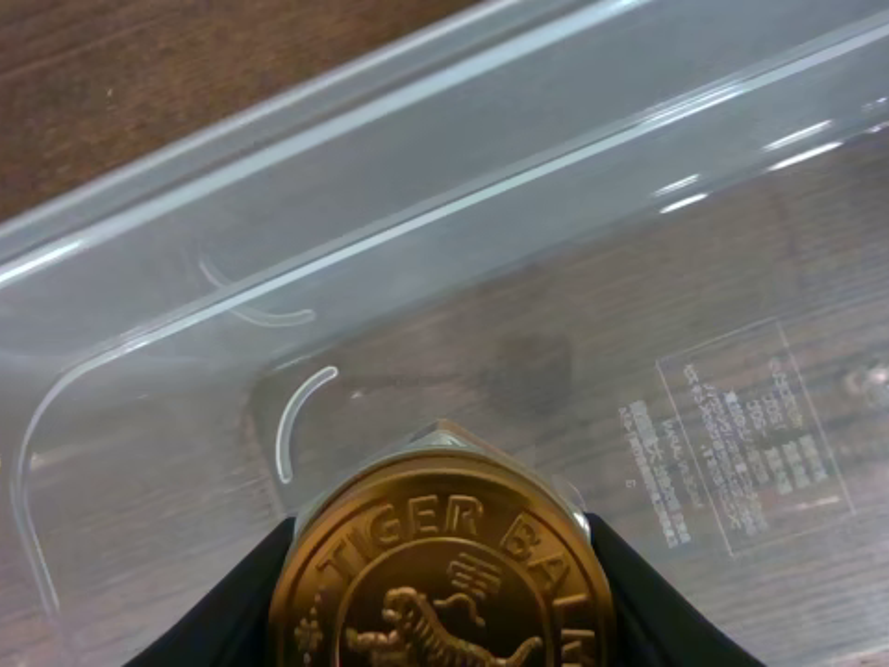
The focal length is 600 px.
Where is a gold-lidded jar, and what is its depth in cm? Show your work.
Location: (443, 573)
Edges: (295, 543), (588, 543)
Apparent size = 588 - 295 = 293 px
Physical size ≈ 3.5 cm
Depth = focal length · physical size / apparent size = 600 · 3.5 / 293 = 7.2 cm
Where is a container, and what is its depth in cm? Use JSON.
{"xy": [625, 230], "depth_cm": 14.6}
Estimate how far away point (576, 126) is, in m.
0.147
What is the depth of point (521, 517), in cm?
7.2
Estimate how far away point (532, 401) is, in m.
0.148
